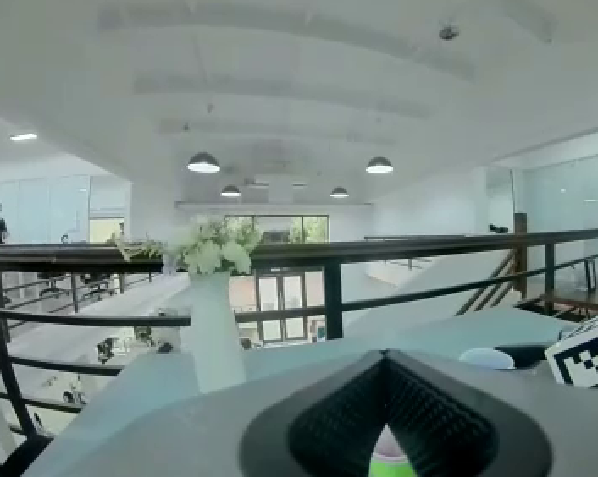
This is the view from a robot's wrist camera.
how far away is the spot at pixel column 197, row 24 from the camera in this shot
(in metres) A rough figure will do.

2.57 metres

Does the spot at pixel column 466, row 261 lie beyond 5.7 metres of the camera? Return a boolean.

false

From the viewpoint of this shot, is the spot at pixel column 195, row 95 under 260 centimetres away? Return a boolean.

false

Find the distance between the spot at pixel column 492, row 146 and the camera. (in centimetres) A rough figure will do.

291 centimetres

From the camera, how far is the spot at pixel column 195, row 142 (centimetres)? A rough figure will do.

545 centimetres

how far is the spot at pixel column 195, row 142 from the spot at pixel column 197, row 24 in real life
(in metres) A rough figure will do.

3.06 metres

